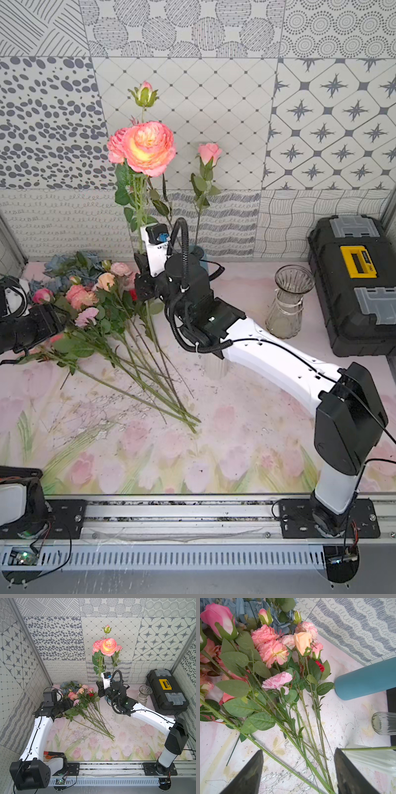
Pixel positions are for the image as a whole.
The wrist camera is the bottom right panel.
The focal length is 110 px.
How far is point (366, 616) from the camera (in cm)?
40.1
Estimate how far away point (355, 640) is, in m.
0.50
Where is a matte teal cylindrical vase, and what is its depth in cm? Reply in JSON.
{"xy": [373, 681], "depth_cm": 32.5}
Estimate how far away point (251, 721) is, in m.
0.24
